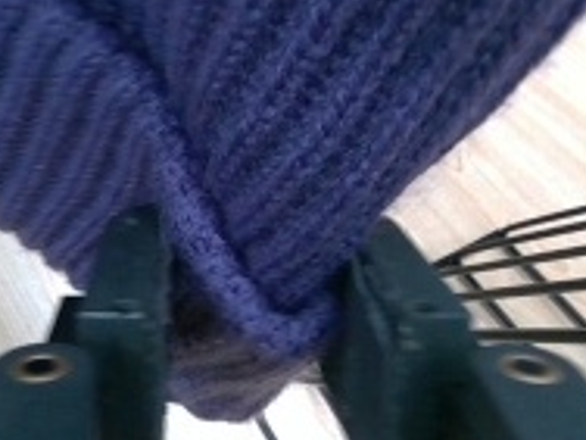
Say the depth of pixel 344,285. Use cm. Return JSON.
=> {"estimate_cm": 9.6}
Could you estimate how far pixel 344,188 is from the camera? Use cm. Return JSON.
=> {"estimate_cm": 10.7}
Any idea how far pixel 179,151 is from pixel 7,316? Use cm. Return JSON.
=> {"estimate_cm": 23.5}
